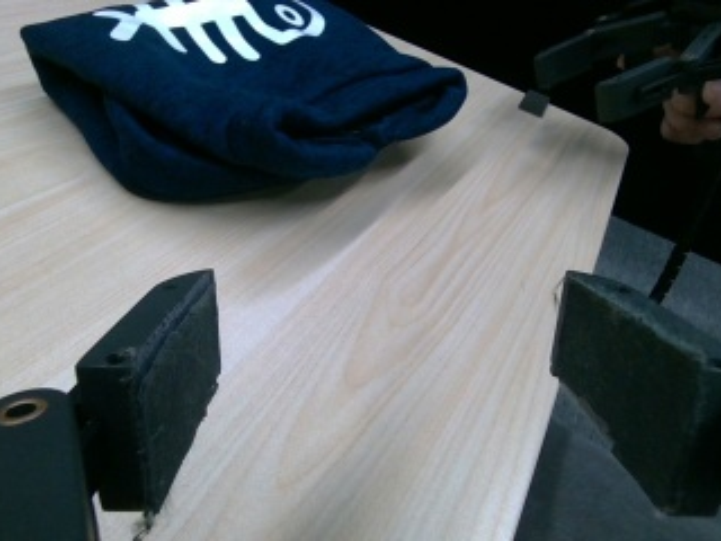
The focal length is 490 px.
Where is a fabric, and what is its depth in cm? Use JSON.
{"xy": [230, 95], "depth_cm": 21.9}
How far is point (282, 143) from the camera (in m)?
0.192
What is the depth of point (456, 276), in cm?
23.4
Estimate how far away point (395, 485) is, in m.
0.156
